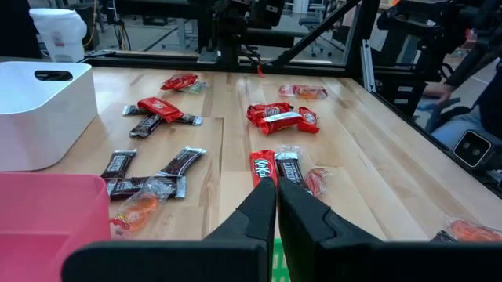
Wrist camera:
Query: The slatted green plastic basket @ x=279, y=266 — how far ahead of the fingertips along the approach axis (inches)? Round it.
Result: Roughly 3 in
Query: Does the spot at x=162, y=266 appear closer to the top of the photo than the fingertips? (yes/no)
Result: No
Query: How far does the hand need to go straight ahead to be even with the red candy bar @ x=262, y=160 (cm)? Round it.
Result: Roughly 21 cm
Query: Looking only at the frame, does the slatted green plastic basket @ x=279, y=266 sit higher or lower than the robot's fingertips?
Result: Lower
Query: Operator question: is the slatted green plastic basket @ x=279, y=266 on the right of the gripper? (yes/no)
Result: Yes
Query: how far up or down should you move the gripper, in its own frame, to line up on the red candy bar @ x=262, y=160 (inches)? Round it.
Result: 3 in down
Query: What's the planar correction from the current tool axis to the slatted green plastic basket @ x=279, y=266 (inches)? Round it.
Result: 1 in right, 5 in down
